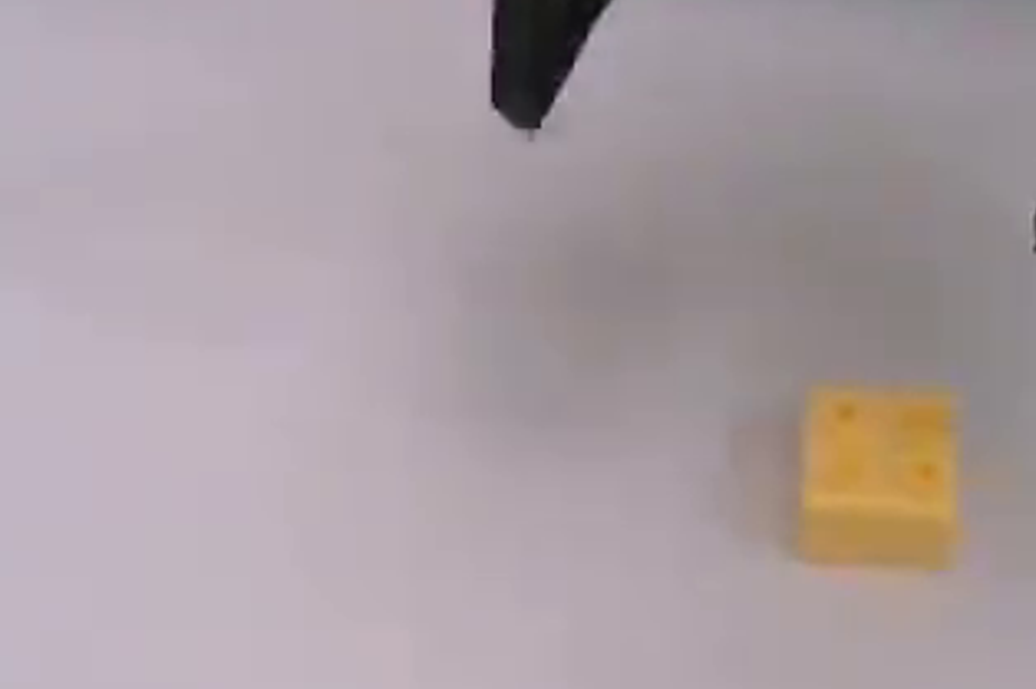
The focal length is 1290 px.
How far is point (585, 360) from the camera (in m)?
0.34
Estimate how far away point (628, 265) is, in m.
0.36
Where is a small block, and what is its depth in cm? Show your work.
Location: (879, 476)
Edges: (877, 390), (877, 565)
Span in pixels = 565 - 390 = 175 px
Real span ~ 3.9 cm
Depth = focal length * real span / span in pixels = 1290 * 3.9 / 175 = 28.7 cm
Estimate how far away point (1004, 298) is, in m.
0.34
